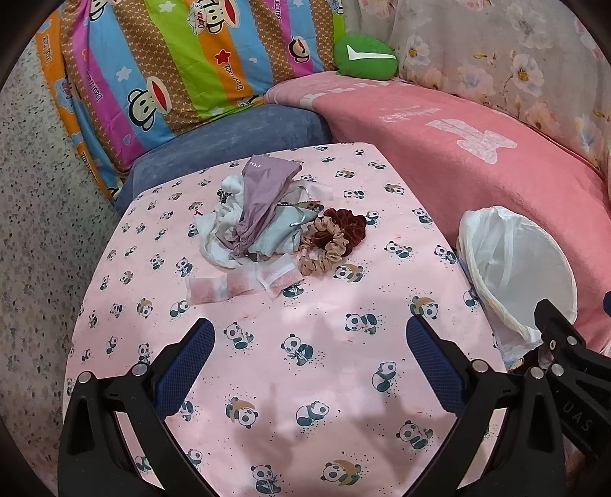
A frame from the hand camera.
Between the point at 168,185 and the point at 200,293, what's the distance? Use inches.
15.5
what depth is the point at 168,185 at
Use inches.
20.3
Which is further off, the point at 200,293 or the point at 184,426?
point at 200,293
i need the depth for the point at 143,168
Use inches.
25.2
Of the point at 234,260 and the point at 494,272, which one is farther from the camera?
point at 494,272
the point at 388,264 further than 20 inches from cam
True or false?
False
How far from the point at 388,264 is the point at 234,260? Use inches.
7.9
